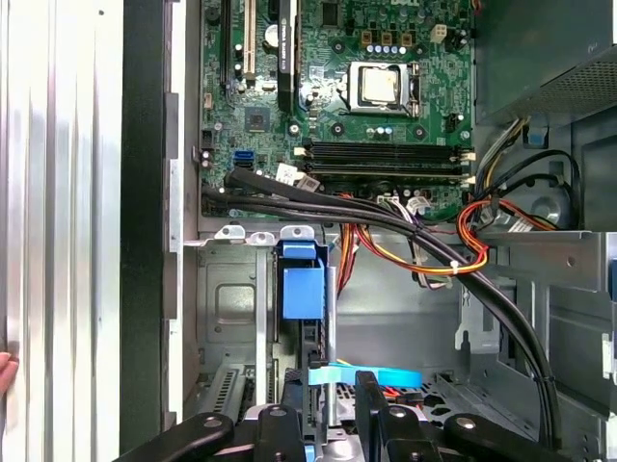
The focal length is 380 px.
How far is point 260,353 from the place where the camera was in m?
0.198

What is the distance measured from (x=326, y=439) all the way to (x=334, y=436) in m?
0.030

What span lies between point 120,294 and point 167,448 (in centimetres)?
10.0

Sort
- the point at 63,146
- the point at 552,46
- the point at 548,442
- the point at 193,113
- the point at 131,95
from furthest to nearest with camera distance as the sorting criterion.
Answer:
the point at 63,146 → the point at 193,113 → the point at 552,46 → the point at 548,442 → the point at 131,95

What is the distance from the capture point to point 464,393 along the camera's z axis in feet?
1.062

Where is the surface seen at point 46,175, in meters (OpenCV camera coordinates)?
(-0.234, -0.054, 0.337)

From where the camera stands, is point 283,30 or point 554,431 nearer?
point 554,431

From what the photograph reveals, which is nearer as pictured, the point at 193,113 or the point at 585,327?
the point at 585,327

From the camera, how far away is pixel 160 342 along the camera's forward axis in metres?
0.175

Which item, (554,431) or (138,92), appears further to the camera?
(554,431)

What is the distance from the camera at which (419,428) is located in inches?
3.93

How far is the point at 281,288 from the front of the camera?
19.9cm

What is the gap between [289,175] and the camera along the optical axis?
0.881 feet

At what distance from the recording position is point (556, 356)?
0.255 metres

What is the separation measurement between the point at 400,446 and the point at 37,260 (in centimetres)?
36.1

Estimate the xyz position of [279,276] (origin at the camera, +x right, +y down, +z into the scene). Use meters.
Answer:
(-0.016, 0.021, 0.200)

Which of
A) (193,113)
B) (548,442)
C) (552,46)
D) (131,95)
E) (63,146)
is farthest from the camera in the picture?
(63,146)

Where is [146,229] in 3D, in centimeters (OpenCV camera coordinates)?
(-7.5, -0.3, 17.4)

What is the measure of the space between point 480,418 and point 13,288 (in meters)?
0.384

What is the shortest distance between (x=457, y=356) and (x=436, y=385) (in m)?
0.039

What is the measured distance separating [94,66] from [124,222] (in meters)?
0.250

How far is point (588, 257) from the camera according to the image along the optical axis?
220 mm

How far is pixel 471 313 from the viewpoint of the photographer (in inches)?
12.08
